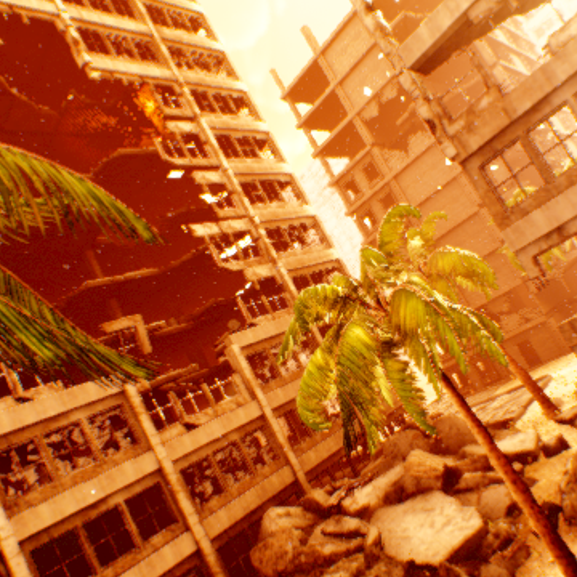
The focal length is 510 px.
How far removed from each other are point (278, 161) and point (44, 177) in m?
26.4

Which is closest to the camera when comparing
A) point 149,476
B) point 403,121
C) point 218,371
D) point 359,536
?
point 359,536

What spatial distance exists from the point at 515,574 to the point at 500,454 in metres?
4.19

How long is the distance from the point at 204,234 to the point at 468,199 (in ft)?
72.0

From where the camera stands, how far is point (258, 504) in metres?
19.4

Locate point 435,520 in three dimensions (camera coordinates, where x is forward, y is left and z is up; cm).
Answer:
(1467, -442, -694)

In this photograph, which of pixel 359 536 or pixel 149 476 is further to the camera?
pixel 149 476

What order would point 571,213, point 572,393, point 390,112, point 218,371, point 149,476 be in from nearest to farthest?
point 571,213 → point 149,476 → point 572,393 → point 218,371 → point 390,112

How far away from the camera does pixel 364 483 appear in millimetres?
18677

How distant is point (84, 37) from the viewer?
28.1 m

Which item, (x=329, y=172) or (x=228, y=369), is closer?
(x=228, y=369)

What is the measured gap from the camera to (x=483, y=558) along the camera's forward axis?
12.3 m

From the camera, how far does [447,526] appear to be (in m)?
14.1

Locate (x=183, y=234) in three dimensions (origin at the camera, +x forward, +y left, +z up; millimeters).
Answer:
(32917, 6351, 3253)

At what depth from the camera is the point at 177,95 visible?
94.3 ft

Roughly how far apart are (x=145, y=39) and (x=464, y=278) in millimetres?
21338

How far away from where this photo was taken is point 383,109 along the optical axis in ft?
145

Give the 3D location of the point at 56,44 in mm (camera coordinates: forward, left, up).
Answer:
(27738, 11485, 12240)

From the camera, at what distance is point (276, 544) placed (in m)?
16.9

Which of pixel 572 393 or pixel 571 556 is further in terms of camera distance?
pixel 572 393

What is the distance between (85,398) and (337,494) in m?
9.36

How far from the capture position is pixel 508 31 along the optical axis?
48664mm

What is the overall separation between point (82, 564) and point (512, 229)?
21524 mm
